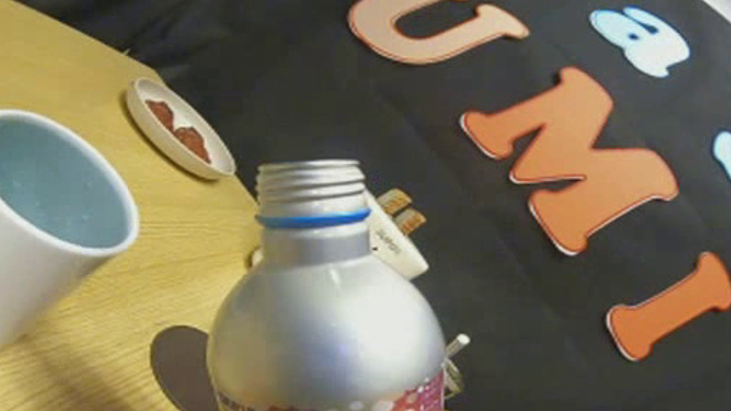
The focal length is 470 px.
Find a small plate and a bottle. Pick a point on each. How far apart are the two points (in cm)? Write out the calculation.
Small plate: pixel (142, 91), depth ≈ 52.0 cm
Bottle: pixel (328, 349), depth ≈ 10.4 cm
Difference in the image plane ≈ 34.8 cm
Depth difference = 52.0 − 10.4 = 41.6 cm
Total distance = √(difference in the image plane² + depth difference²) = √(34.8² + 41.6²) = 54.2 cm
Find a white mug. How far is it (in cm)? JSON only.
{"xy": [33, 199], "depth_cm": 18.5}
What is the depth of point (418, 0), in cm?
73.9
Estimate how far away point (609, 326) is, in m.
0.732
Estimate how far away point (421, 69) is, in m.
0.759
